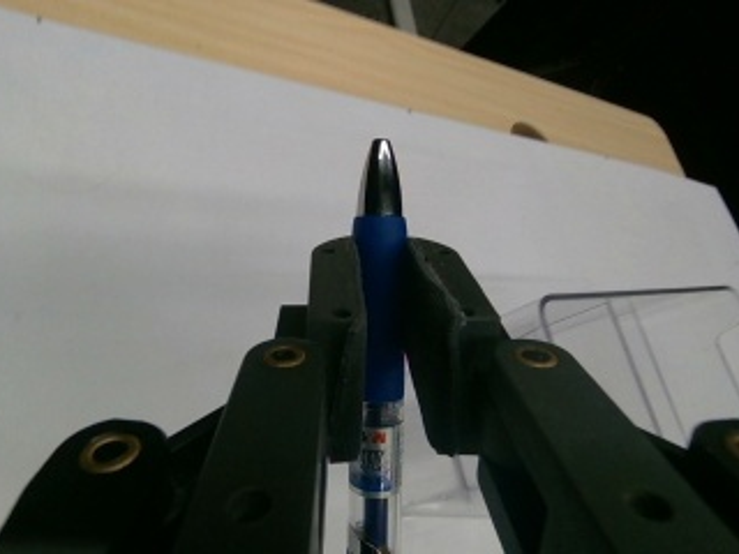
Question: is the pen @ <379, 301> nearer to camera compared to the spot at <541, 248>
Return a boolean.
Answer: true

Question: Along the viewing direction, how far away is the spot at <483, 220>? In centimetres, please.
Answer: 31.1 centimeters

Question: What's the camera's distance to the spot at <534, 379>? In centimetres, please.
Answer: 7.0 centimeters

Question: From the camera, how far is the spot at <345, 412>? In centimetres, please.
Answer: 8.0 centimeters

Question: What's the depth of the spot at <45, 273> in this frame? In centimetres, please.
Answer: 17.1 centimeters

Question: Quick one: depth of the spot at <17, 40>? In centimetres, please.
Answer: 19.8 centimeters

